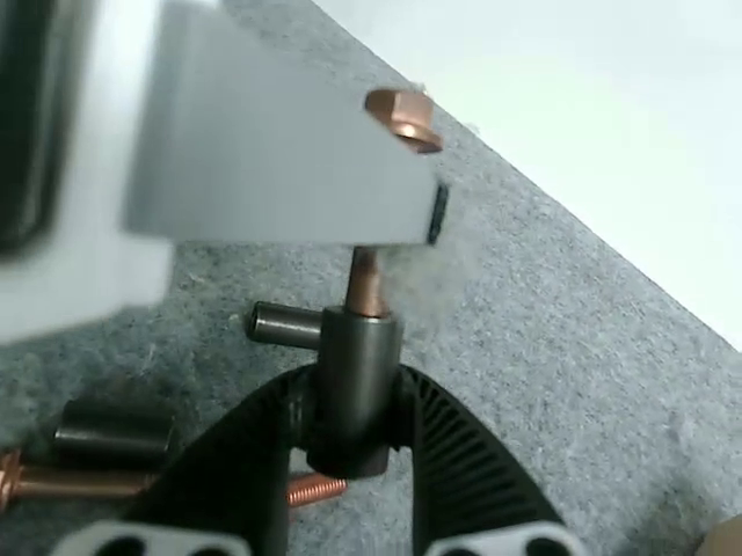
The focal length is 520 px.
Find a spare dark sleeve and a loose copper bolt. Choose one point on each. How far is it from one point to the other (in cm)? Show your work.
Spare dark sleeve: pixel (282, 324), depth ≈ 21.9 cm
Loose copper bolt: pixel (58, 478), depth ≈ 15.4 cm
Difference across the image ≈ 6.6 cm
Depth difference = 21.9 - 15.4 = 6.5 cm
Total distance = sqrt(difference across the image^2 + depth difference^2) = sqrt(6.6^2 + 6.5^2) = 9.3 cm
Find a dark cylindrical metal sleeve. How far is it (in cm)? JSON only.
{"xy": [357, 348], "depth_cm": 10.7}
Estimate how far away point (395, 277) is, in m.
0.29
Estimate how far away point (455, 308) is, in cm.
29.3
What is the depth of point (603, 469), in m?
0.26
